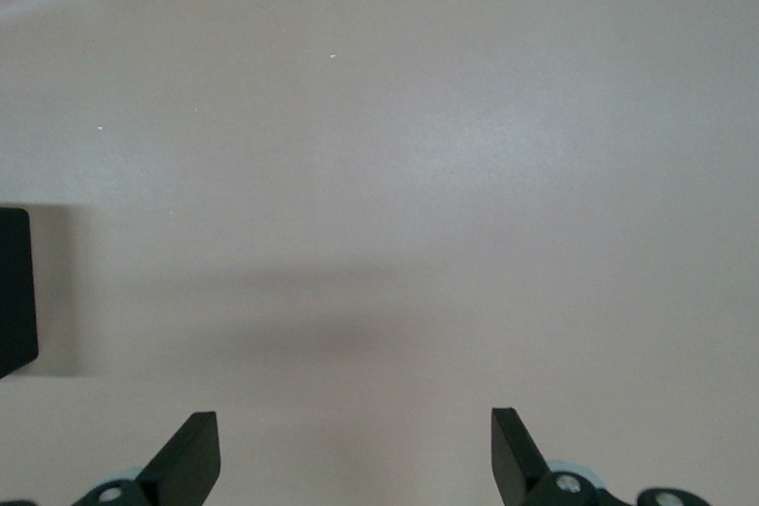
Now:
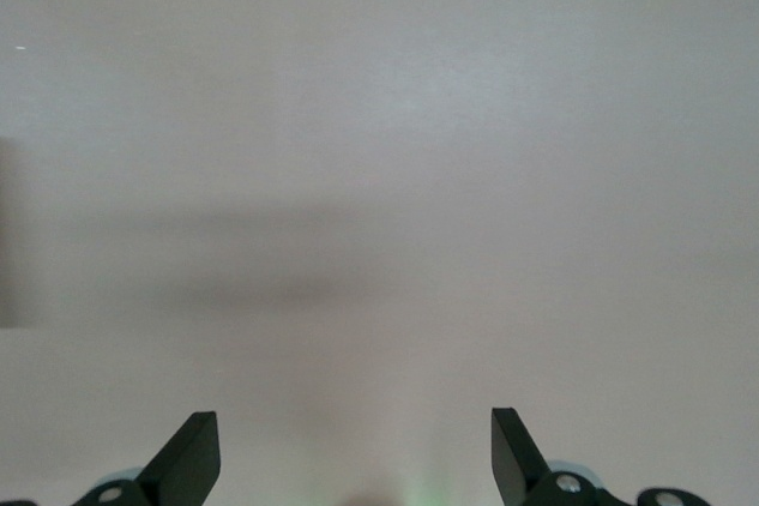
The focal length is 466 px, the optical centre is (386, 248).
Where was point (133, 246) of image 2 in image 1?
[185, 299]
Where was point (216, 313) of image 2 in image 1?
[259, 362]
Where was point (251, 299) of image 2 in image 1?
[292, 348]
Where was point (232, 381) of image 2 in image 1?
[272, 430]
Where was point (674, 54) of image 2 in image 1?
[693, 104]
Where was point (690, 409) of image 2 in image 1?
[751, 467]
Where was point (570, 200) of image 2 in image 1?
[600, 247]
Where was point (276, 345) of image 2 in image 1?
[315, 394]
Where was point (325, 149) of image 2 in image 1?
[361, 205]
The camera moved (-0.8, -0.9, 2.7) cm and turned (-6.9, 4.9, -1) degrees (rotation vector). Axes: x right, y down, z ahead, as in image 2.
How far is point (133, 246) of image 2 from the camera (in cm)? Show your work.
Same point in image 1: (185, 299)
Lens distortion: small
Without the rotation = (185, 299) rotated by (6.9, -4.9, 1) degrees = (137, 240)
Shift in y = 240 - 246 = -6 px, too small to triangulate
Estimated depth ≈ 61.0 cm
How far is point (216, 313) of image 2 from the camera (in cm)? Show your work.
Same point in image 1: (259, 362)
Lens distortion: small
Without the rotation = (259, 362) rotated by (6.9, -4.9, 1) degrees = (217, 304)
Shift in y = 304 - 313 = -9 px, too small to triangulate
Estimated depth ≈ 63.3 cm
